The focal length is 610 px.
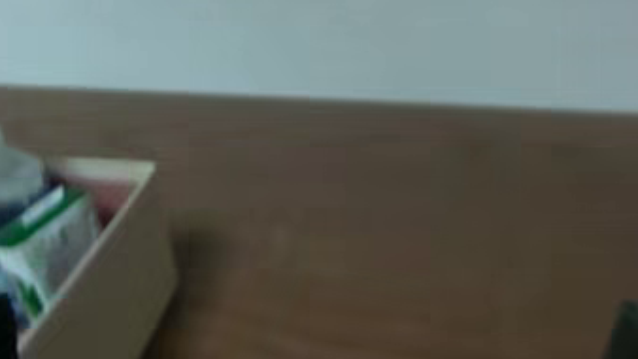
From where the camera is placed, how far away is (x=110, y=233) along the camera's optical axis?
0.986ft

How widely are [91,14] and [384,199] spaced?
0.389 m

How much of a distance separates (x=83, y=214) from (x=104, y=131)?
0.936 ft

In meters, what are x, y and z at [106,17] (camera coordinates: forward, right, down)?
(0.640, -0.229, -0.174)

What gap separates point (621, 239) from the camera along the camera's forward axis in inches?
16.85

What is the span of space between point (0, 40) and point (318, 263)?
50.4 cm

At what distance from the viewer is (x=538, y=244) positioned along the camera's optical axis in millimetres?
425

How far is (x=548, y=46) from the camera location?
1.824 feet

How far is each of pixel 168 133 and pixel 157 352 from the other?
27.5 cm

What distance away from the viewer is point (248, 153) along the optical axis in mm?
547

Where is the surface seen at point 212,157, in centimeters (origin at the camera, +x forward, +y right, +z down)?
(54.3, -9.5, -2.0)

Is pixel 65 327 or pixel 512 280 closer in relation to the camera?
pixel 65 327

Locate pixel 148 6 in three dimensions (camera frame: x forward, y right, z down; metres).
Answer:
(0.622, -0.179, -0.181)

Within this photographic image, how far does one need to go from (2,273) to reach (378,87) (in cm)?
39.3

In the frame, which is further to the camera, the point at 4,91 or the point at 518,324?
the point at 4,91

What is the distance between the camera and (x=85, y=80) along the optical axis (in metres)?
0.691

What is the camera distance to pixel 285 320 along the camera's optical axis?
0.375 metres

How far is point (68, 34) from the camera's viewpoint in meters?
0.662

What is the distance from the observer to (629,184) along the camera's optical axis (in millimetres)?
484

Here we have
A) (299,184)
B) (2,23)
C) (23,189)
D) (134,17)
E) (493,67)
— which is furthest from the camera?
(2,23)

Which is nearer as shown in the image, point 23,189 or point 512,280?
point 23,189

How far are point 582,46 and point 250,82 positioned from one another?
32.6cm

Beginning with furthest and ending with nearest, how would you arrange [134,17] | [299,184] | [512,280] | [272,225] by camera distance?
[134,17]
[299,184]
[272,225]
[512,280]
